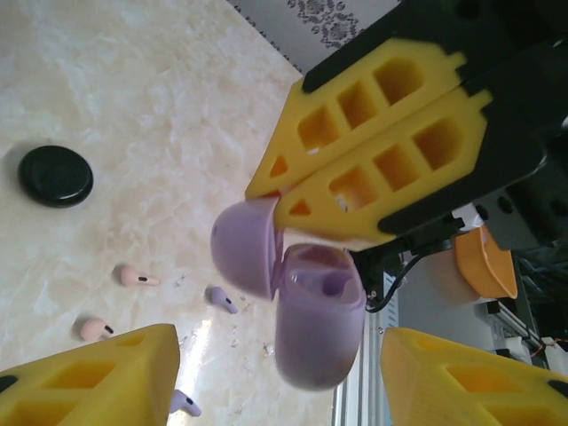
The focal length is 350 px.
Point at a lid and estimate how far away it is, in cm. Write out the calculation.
Pixel: (56, 177)
Edge pixels: (55, 145), (55, 206)
Size in the image = 206 − 145 = 61 px
True size ≈ 4.7 cm
Depth = focal length × true size ÷ size in the image = 350 × 4.7 ÷ 61 = 27.0 cm
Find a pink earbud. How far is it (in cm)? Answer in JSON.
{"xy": [95, 328], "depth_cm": 24.5}
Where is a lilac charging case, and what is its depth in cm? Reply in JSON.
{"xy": [320, 310], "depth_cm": 7.6}
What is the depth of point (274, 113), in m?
0.508
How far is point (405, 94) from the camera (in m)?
0.093
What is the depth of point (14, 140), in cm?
26.1
